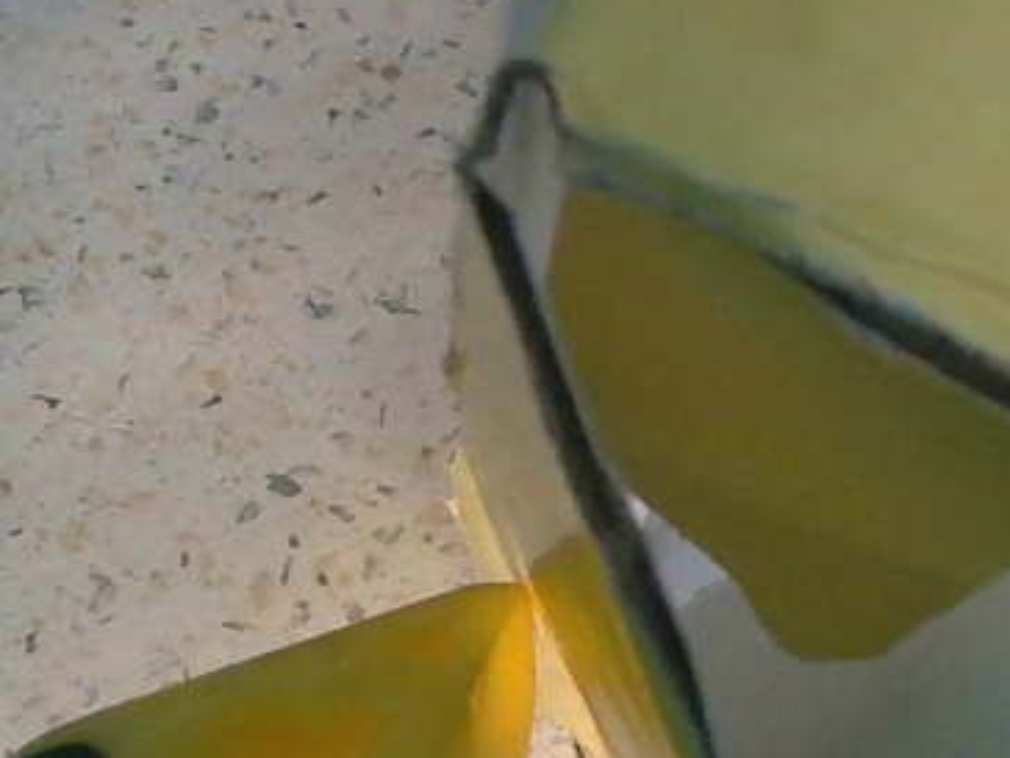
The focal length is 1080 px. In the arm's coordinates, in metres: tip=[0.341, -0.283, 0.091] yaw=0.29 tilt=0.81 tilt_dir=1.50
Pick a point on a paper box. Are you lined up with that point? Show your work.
Paper box: pixel (867, 181)
Where the gripper would land if it went straight down: (505, 604)
Offset right in the picture ≈ -0.014 m (measured parallel to the ground, though from here the point appears right of the landing spot)
Offset up in the picture ≈ 0.022 m
Picture right, in the arm's axes = (cos(yaw), sin(yaw)) = (cos(0.29), sin(0.29)) = (0.958, 0.286)
Picture up, in the arm's axes = (-sin(yaw), cos(yaw)) = (-0.286, 0.958)
Move = offset right × picture right + offset up × picture up = -0.014 × (0.958, 0.286) + 0.022 × (-0.286, 0.958) = (-0.020, 0.017) m
Target = tip + move = (0.341, -0.283) + (-0.020, 0.017) = (0.321, -0.266) m
Distance to move = √((-0.020)² + 0.017²) = 0.026 m
Lined up (within 0.02 m)? 0.026 ≥ 0.02, so no
